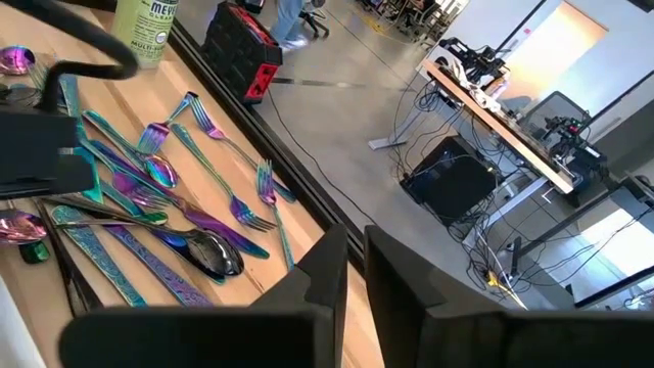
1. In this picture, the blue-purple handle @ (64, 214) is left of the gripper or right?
Left, that's it.
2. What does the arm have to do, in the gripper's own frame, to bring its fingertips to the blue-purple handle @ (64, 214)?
It's 23.7 cm to the left, 7.1 cm down and 16.1 cm forward in the gripper's frame.
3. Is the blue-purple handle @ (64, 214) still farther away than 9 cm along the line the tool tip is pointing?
yes
